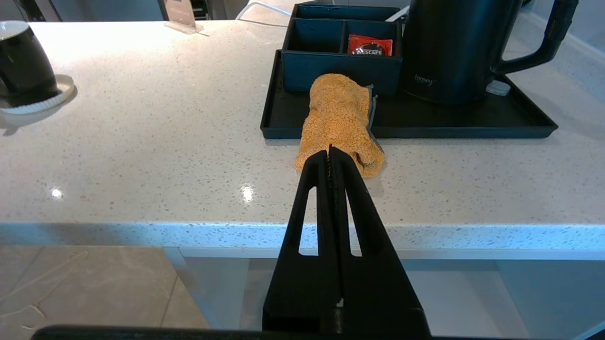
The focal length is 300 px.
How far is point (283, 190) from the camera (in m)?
0.300
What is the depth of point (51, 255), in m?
1.222
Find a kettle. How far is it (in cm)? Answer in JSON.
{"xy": [456, 32], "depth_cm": 35.1}
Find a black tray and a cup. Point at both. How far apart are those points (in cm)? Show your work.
Black tray: pixel (501, 117), depth ≈ 38.4 cm
Cup: pixel (28, 81), depth ≈ 41.0 cm
Gap across the image ≈ 62.7 cm
Depth gap = 41.0 - 38.4 = 2.6 cm
Straight-line distance = √(gap across the image² + depth gap²) = √(62.7² + 2.6²) = 62.8 cm
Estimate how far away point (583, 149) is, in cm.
34.0
